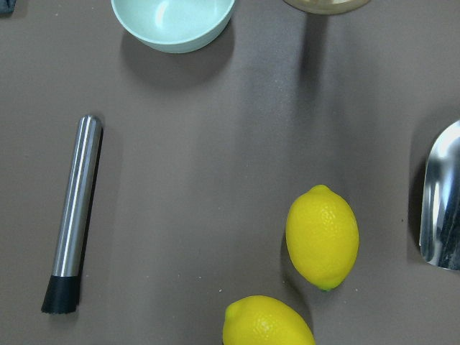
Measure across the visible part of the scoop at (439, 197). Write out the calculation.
Real size ≈ 12.6 cm
Edges: (439, 135), (439, 266)
Size in pixels = 266 - 135 = 131 px
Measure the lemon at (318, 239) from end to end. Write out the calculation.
Real size ≈ 7.3 cm
Edges: (297, 269), (346, 203)
Size in pixels = √((346 - 297)² + (269 - 203)²) = 82 px
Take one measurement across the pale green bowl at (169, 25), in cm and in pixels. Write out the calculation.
Real size ≈ 10.5 cm
Edges: (123, 26), (225, 26)
Size in pixels = 225 - 123 = 102 px
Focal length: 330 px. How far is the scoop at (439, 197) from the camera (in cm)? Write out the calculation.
Depth = focal length × real size / size in pixels = 330 × 12.6 / 131 = 31.7 cm
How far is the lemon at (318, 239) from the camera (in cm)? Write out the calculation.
Depth = focal length × real size / size in pixels = 330 × 7.3 / 82 = 29.4 cm
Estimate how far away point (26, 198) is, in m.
0.375
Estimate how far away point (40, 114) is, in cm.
39.2
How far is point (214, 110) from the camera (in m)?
0.374
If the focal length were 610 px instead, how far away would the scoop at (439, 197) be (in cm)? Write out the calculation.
Depth = focal length × real size / size in pixels = 610 × 12.6 / 131 = 58.7 cm
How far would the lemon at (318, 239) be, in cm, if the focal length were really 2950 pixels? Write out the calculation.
Depth = focal length × real size / size in pixels = 2950 × 7.3 / 82 = 262.6 cm
